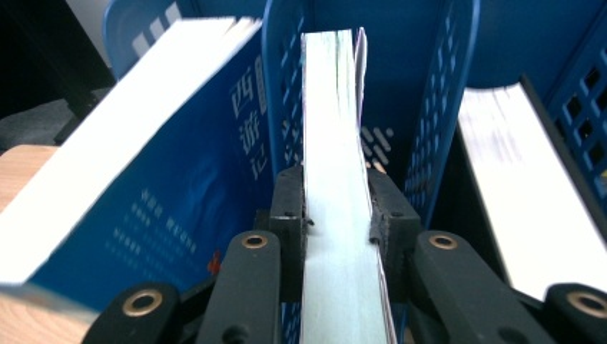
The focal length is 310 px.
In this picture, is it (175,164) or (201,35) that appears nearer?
(175,164)

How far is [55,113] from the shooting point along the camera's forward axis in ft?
5.229

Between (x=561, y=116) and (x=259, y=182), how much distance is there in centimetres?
20.9

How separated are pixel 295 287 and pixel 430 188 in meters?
0.110

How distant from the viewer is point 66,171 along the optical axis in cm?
12.1

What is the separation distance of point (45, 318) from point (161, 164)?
1.098 feet

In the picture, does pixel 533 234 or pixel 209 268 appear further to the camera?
pixel 209 268

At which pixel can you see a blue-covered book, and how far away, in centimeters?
(143, 179), 13.1 centimeters

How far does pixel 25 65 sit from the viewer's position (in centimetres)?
126.6

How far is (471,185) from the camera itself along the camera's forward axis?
0.140 meters

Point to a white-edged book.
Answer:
(329, 108)

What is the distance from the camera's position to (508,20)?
0.587 ft

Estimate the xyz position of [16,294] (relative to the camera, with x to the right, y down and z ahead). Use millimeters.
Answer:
(-96, 41, 104)

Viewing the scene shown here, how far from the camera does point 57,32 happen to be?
1215 mm

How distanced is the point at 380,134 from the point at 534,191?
14.8 centimetres

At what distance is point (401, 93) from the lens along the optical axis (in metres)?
0.235

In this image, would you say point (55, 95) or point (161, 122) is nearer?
point (161, 122)

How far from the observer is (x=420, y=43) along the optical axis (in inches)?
7.96

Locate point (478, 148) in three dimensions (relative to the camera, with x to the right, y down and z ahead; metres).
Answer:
(0.086, -0.011, 0.152)
